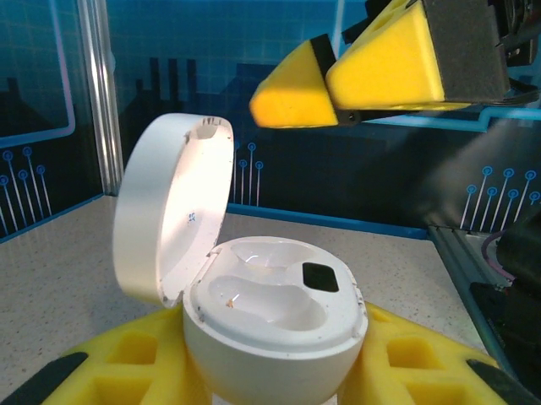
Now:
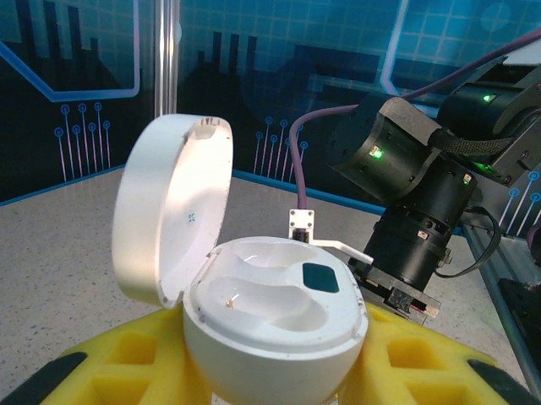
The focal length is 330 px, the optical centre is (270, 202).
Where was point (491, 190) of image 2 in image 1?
[449, 189]
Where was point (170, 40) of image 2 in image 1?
[103, 70]
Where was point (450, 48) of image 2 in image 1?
hidden
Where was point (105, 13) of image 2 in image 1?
[21, 50]
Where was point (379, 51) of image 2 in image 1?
hidden
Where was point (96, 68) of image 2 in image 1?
[19, 110]
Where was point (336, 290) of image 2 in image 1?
on the gripper
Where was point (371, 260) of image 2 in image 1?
hidden
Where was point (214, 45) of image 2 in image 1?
[151, 71]
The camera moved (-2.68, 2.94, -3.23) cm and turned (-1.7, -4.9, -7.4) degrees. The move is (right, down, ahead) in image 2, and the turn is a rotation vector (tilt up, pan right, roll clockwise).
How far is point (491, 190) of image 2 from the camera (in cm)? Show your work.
Same point in image 1: (449, 189)
Lens distortion: small
Corrected for the turn = (449, 189) rotated by (1.7, 4.9, 7.4) degrees = (488, 205)
Shift in y = 205 − 190 = 15 px
Pixels from centre = 205 − 202 = 3 px
Depth = (focal length × move down − pixels from centre × move ahead) ÷ shift = (330 × 2.94 − 3 × (-3.23)) ÷ 15 = (970.2 − (-9.69)) ÷ 15 = 979.89 ÷ 15 = 65.3 cm
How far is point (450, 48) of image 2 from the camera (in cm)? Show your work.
Same point in image 1: hidden, so can't triangulate
Estimated depth ≈ 59.4 cm
